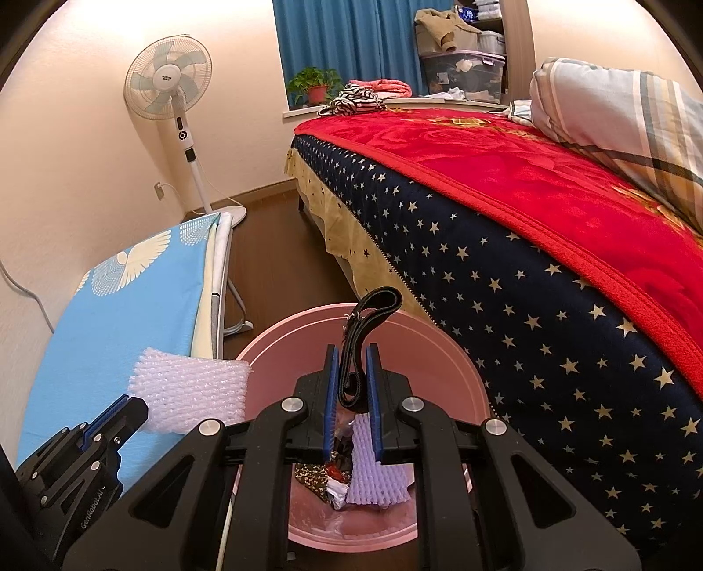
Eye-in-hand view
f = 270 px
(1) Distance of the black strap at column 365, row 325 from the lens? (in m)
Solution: 0.130 meters
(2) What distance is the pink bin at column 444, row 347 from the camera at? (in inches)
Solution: 10.3 inches
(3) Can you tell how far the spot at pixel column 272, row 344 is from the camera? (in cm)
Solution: 28.6 centimeters
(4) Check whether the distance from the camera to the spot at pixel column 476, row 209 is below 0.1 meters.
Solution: no
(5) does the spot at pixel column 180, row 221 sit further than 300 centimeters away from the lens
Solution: no
